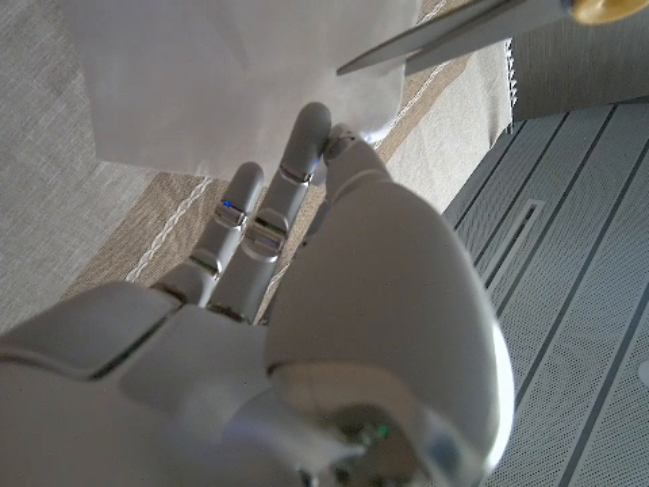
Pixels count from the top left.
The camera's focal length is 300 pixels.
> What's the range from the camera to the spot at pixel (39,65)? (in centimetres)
32 cm
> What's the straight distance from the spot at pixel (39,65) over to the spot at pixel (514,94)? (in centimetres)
112 cm
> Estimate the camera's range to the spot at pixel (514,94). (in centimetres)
95 cm
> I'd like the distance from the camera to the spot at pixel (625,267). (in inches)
47 in
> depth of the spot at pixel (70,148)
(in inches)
14 in
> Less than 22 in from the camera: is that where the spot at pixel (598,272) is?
no
